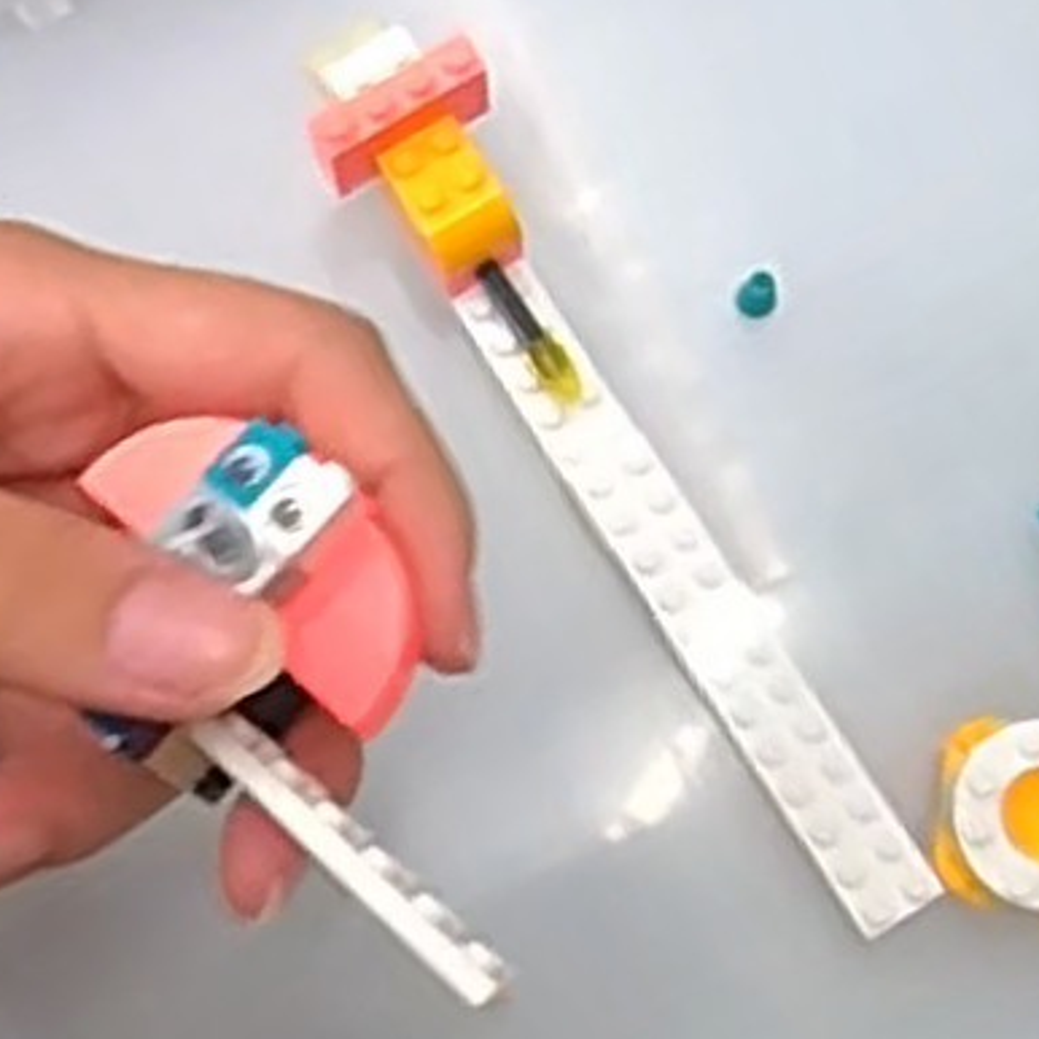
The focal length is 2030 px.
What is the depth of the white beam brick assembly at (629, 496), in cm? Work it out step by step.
Opposite edges: (360, 38), (863, 936)
Actual size ≈ 17.9 cm
Size in the image = √((863 - 360)² + (936 - 38)²) = 1029 px
Distance = focal length × actual size / size in the image = 2030 × 17.9 / 1029 = 35.3 cm
